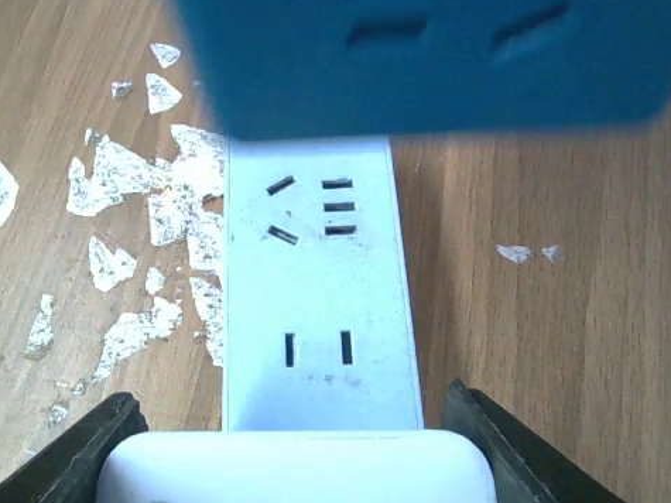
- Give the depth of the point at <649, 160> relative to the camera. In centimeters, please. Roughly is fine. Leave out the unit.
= 17
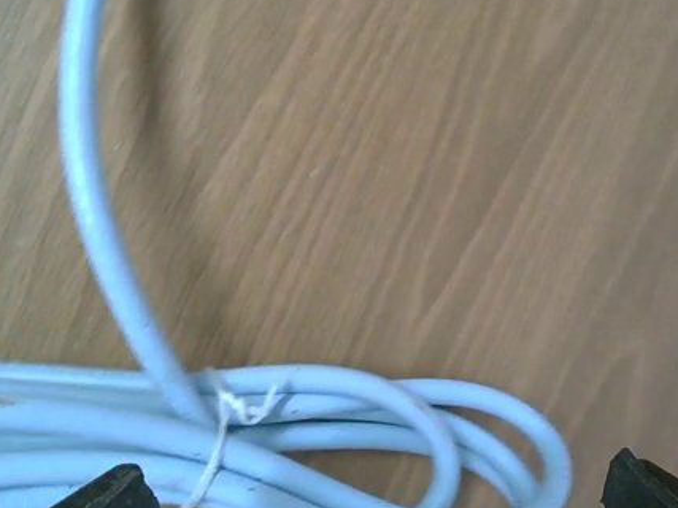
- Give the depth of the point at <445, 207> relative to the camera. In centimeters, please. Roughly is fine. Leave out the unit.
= 18
